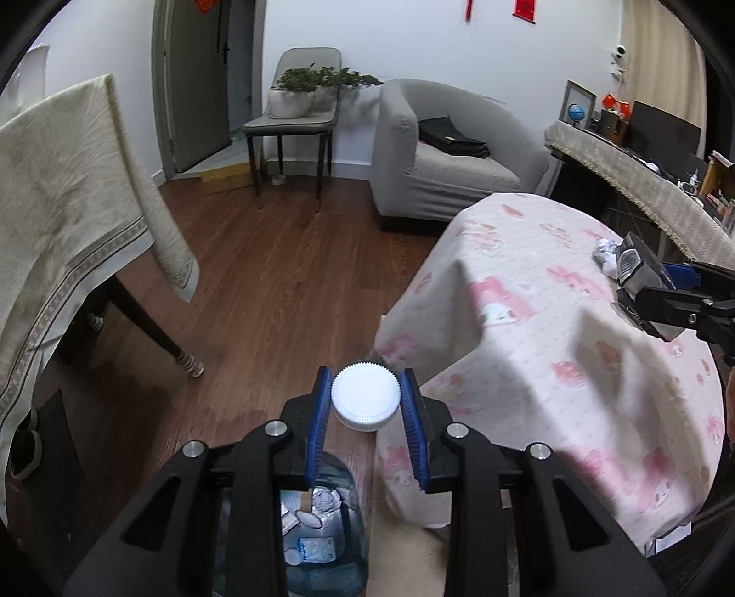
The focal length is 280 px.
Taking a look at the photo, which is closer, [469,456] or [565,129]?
[469,456]

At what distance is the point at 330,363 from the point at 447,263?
0.556 meters

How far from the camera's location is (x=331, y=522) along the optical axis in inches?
17.83

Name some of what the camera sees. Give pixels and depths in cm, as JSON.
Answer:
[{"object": "white ribbed cap", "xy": [365, 399], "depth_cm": 11.9}, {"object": "blue bin", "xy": [349, 542], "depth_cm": 42.5}]

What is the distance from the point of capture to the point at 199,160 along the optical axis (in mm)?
1868

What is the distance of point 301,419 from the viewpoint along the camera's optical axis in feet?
0.284

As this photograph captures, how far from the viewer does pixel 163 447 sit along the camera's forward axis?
0.502 meters

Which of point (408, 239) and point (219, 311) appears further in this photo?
point (408, 239)

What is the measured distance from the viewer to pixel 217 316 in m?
0.807

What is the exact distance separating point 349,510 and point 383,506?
0.242 ft

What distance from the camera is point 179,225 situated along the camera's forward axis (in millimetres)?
1159

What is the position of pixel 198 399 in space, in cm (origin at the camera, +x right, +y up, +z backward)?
(-43.7, -24.7, -61.3)

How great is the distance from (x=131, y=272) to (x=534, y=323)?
1.361 metres

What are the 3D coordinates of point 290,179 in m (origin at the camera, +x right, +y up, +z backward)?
(-0.460, 0.769, -1.566)

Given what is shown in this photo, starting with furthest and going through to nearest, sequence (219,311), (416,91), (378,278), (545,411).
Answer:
(416,91) → (378,278) → (219,311) → (545,411)

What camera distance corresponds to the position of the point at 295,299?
2.909ft

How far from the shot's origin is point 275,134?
3.323 ft

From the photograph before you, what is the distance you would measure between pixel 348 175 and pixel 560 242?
1540 millimetres
